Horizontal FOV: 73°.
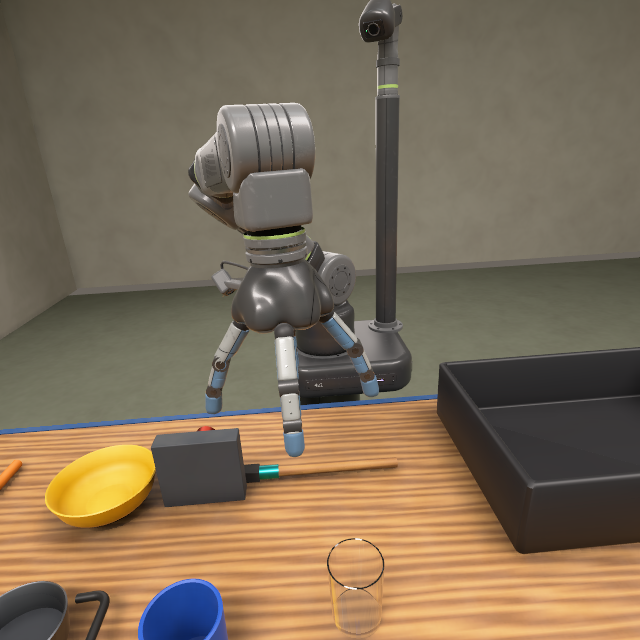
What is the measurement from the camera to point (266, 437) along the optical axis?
2.576 feet

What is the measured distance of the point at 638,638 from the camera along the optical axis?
0.442m

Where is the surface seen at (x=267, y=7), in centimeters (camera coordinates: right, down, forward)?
(-48.0, -286.0, 393.1)

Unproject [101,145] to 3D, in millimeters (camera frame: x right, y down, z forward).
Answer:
(-2158, -1724, 4244)

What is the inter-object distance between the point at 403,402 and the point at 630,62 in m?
5.307

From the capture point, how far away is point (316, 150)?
14.446 feet

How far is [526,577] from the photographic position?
0.510m

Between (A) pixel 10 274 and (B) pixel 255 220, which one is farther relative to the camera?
(A) pixel 10 274

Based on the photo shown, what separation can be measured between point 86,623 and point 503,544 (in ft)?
1.662

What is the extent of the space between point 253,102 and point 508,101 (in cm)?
257.3

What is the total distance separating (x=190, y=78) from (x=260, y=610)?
15.127ft

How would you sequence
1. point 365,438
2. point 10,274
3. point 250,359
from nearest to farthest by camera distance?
point 365,438
point 250,359
point 10,274

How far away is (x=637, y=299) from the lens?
11.784 ft

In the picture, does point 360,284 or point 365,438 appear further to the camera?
point 360,284

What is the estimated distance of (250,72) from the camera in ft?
13.481

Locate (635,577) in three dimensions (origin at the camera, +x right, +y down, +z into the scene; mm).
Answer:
(370, 302, 503)

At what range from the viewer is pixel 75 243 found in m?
4.565

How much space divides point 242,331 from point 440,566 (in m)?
0.381

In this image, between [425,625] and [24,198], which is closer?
[425,625]

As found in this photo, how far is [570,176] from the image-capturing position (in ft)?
15.369

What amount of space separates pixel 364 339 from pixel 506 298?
3.117 metres

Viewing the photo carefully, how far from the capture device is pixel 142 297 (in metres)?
4.315

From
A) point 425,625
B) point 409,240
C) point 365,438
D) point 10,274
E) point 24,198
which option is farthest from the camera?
point 409,240
